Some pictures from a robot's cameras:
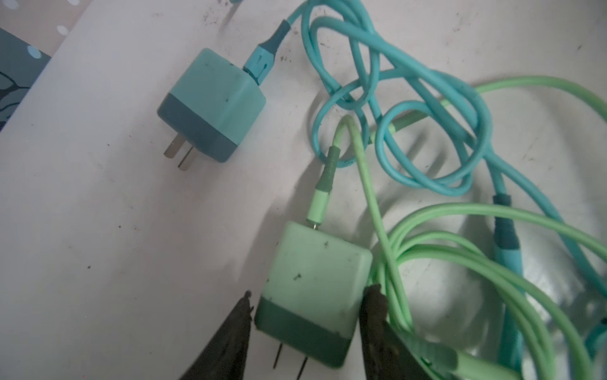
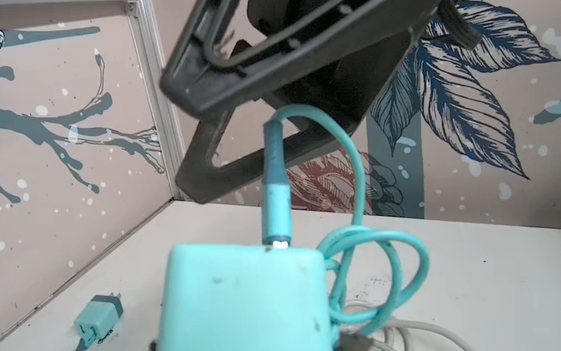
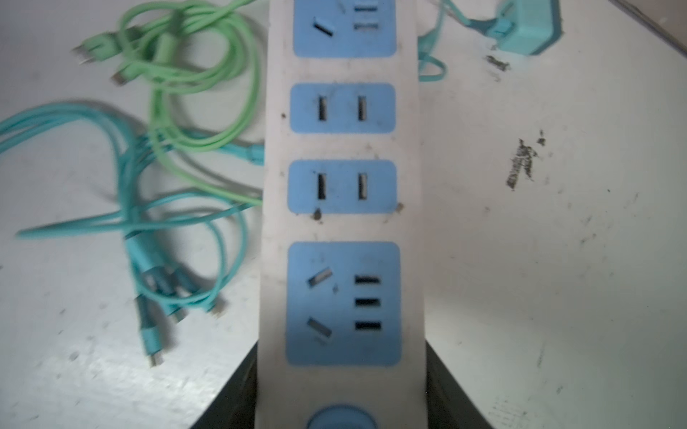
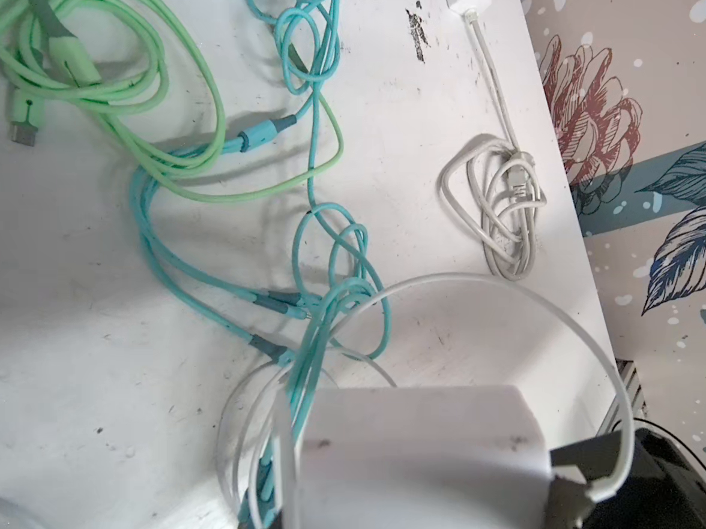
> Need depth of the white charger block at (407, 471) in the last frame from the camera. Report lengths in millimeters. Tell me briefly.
Somewhere near 77 millimetres.
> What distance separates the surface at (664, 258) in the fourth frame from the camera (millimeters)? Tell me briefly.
553 millimetres.
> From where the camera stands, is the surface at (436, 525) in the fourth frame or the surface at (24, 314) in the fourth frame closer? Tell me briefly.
Going with the surface at (436, 525) in the fourth frame.
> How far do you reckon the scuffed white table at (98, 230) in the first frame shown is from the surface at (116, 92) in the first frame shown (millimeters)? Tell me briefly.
approx 97 millimetres
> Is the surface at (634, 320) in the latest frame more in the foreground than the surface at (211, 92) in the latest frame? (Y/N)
N
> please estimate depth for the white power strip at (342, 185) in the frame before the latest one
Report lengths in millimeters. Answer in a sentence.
The depth is 76 millimetres.
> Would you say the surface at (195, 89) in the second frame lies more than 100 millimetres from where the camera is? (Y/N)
N
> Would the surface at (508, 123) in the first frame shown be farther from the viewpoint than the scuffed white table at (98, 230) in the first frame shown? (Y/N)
N
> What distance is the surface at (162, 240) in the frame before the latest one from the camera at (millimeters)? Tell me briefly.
156 millimetres or so.
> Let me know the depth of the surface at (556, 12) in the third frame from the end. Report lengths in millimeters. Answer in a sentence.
I'd estimate 496 millimetres.
